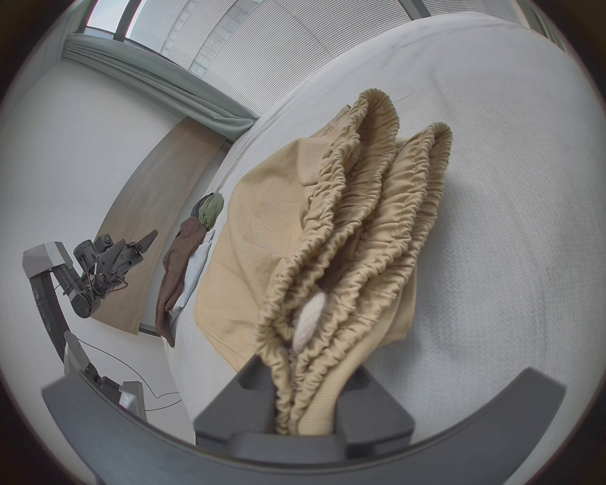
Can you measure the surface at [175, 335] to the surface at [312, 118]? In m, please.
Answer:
0.60 metres
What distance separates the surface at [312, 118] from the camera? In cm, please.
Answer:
25 centimetres
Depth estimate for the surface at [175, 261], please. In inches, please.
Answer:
16 inches
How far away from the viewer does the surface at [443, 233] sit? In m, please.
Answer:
0.07 metres
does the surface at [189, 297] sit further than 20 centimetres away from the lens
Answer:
yes
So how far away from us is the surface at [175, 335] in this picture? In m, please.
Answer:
0.33 metres
